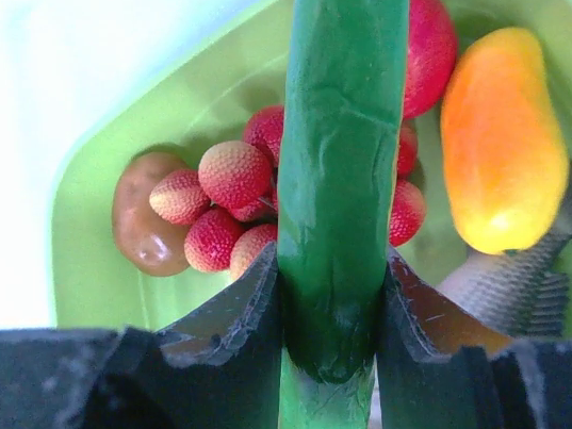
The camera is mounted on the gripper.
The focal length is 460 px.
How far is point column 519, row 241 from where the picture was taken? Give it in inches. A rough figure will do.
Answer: 8 inches
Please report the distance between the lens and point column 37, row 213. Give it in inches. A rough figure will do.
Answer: 19 inches
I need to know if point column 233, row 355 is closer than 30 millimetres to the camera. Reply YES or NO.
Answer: NO
